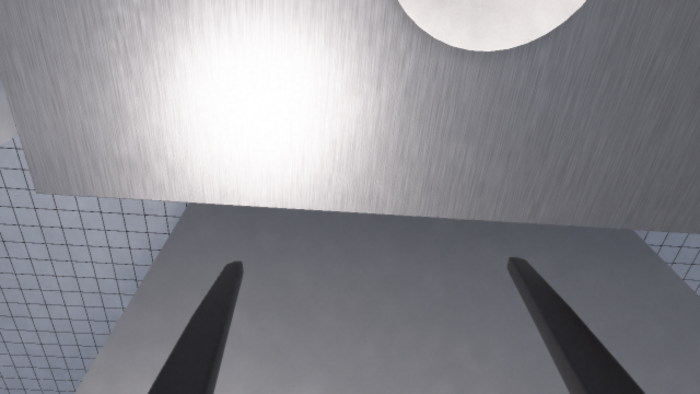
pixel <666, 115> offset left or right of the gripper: 11.0in to the right
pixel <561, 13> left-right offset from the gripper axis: 6.3in to the right
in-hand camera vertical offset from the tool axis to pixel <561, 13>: 0.6in up
